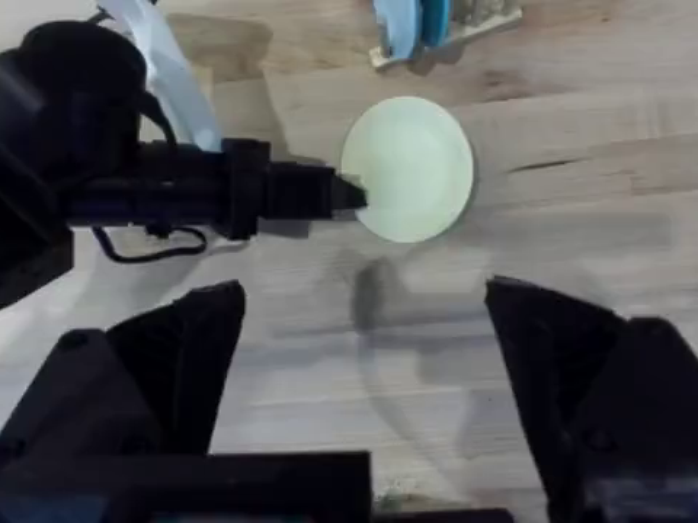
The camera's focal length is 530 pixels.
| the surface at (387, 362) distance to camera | 45 cm |
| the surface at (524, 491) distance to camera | 43 cm |
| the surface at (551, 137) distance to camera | 43 cm |
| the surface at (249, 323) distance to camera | 46 cm |
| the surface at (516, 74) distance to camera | 44 cm |
